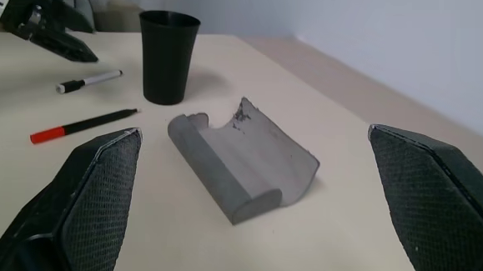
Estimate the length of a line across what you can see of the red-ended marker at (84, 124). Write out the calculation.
Physical size ≈ 13.0 cm
Endpoints: (30, 140), (136, 109)
Size in pixels = √((136 − 30)² + (140 − 109)²) = 110 px
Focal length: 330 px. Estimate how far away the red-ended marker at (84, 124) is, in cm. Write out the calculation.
Depth = focal length × physical size / size in pixels = 330 × 13.0 / 110 = 39.0 cm
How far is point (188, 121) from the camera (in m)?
0.38
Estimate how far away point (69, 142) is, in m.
0.36
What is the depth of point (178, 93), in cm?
46.8
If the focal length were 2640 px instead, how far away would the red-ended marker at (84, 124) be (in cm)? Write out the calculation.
Depth = focal length × physical size / size in pixels = 2640 × 13.0 / 110 = 312.0 cm
